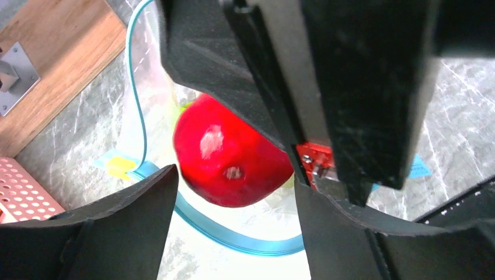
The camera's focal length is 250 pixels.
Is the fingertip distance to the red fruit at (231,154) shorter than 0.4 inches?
no
